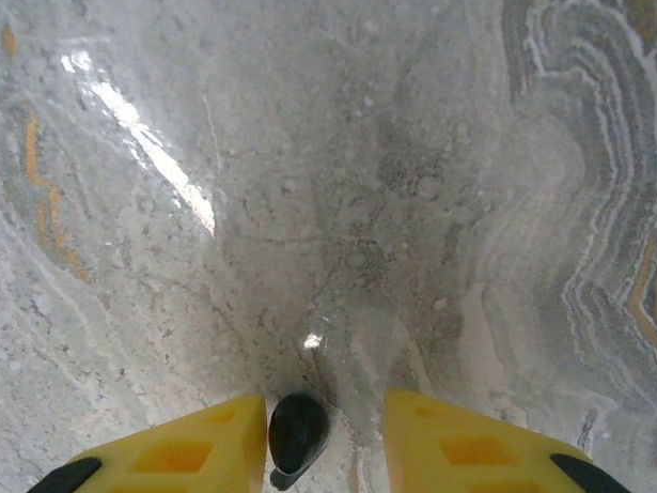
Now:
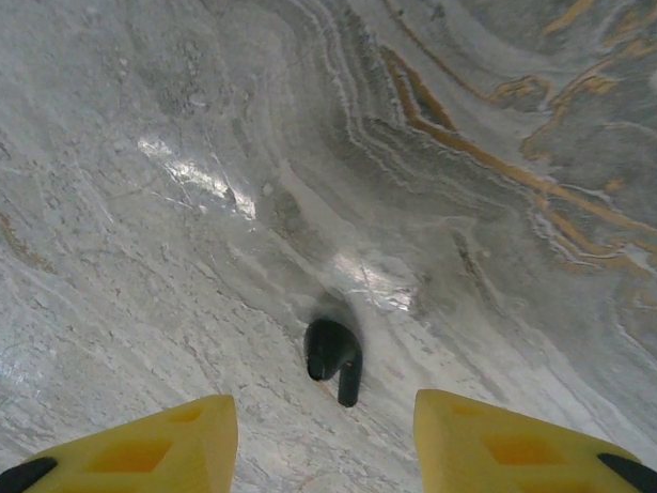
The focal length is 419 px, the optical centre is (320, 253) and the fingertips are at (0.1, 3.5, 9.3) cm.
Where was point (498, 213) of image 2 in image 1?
[642, 407]
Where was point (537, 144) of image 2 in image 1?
out of view
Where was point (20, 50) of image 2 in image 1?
[233, 17]
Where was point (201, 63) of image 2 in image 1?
[462, 151]
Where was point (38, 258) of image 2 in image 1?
[74, 257]
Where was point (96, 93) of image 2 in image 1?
[305, 116]
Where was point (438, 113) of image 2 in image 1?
out of view
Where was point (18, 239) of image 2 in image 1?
[58, 224]
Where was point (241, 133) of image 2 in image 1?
[454, 239]
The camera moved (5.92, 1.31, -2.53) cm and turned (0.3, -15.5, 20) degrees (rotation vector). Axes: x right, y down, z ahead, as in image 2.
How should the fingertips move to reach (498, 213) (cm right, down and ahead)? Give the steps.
In image 1: (642, 407)
Lens distortion: small
Without the rotation = (642, 407) rotated by (-0.3, 15.5, -20) degrees = (929, 278)
Shift in x = 929 - 498 = 431 px
Pixels from centre = 929 - 320 = 609 px
Depth = (focal length * move right - pixels from centre * move ahead) / shift = (419 * 5.92 - 609 * (-2.53)) / 431 = (2480.48 - (-1540.77)) / 431 = 4021.25 / 431 = 9.3 cm
Right of the camera = (x - centre x) * depth / focal length = (498 - 320) * 9.3 / 419 = 4.0 cm
Down from the camera = (y - centre y) * depth / focal length = (213 - 253) * 9.3 / 419 = -0.9 cm
Offset = (right, down, depth) - fingertips = (4.0, -0.9, 9.3) - (0.1, 3.5, 9.3) = (3.9, -4.4, 0.0) cm
Between the fingers? no
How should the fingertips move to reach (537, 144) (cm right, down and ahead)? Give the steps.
In image 1: out of view, so can't triangulate
Estimated depth ~ 8.4 cm
Right of the camera = (x - centre x) * depth / focal length = (537 - 320) * 8.4 / 419 = 4.4 cm
Down from the camera = (y - centre y) * depth / focal length = (144 - 253) * 8.4 / 419 = -2.2 cm
Offset = (right, down, depth) - fingertips = (4.4, -2.2, 8.4) - (0.1, 3.5, 9.3) = (4.3, -5.7, -0.9) cm
Between the fingers? no
